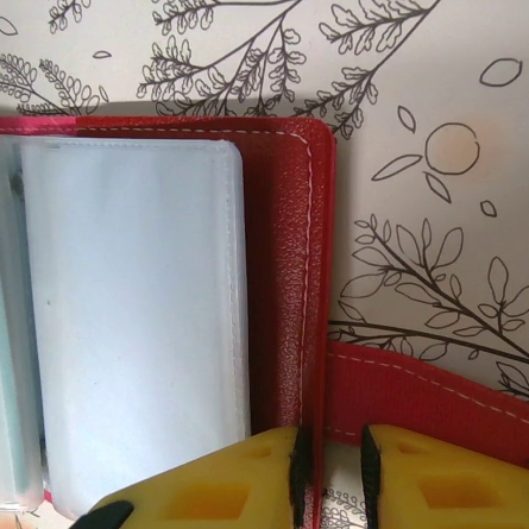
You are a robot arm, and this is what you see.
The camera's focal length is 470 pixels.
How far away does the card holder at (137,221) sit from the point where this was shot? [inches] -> 3
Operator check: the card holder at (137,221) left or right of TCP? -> left
